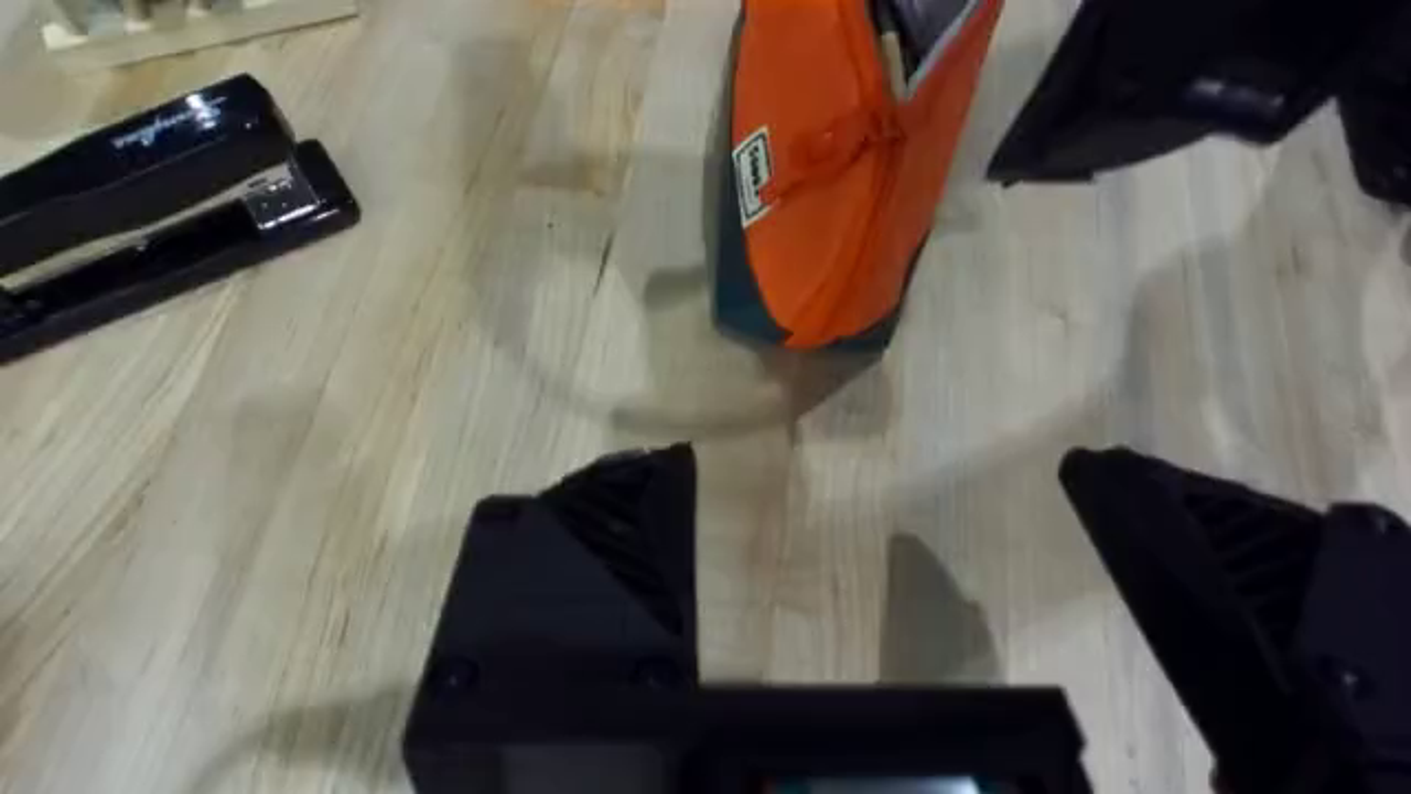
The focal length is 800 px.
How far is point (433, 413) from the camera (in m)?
0.310
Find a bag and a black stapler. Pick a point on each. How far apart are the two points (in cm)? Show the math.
Bag: at (845, 124), depth ~ 27.5 cm
Black stapler: at (184, 195), depth ~ 28.8 cm
Difference in the image plane ~ 23.6 cm
Depth difference = 28.8 - 27.5 = 1.3 cm
Total distance = sqrt(difference in the image plane**2 + depth difference**2) = sqrt(23.6**2 + 1.3**2) = 23.6 cm
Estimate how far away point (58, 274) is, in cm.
29.3
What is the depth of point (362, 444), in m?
0.301
